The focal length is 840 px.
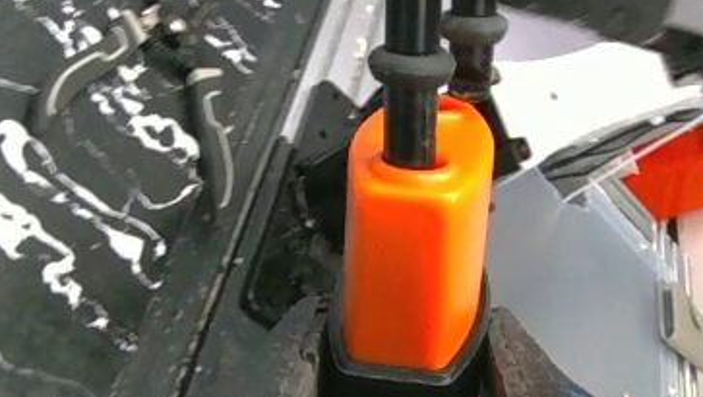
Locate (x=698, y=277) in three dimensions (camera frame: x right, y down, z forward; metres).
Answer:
(1.217, 0.278, 2.838)

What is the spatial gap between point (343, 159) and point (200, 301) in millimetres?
125

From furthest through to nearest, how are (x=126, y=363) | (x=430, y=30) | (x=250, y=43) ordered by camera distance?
(x=250, y=43)
(x=126, y=363)
(x=430, y=30)

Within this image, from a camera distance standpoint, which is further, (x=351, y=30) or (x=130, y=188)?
(x=351, y=30)

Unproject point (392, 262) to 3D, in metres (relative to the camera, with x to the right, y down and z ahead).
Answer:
(0.005, 0.008, 0.106)

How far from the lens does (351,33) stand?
26.00 inches

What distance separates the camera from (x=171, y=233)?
471 millimetres

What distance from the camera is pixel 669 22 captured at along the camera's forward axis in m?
0.189

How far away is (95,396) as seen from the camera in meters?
0.402

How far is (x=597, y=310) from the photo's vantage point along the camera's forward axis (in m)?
0.800

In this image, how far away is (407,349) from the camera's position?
0.364ft

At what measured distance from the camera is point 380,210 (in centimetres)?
10.4

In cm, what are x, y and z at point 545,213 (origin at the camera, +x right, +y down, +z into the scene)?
(18.6, 1.5, 79.0)

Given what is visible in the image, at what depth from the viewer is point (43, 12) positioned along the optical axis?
46.5cm

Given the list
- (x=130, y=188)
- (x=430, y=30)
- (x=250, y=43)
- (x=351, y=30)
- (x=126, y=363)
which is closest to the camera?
(x=430, y=30)

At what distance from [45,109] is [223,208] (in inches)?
4.48

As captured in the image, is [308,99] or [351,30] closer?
[308,99]

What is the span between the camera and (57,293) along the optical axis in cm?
40.9

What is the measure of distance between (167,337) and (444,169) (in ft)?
1.197

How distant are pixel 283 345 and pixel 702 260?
303.6cm

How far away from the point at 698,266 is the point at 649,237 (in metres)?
2.108

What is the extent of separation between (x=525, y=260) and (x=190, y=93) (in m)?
0.354

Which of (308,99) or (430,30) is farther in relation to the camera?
(308,99)
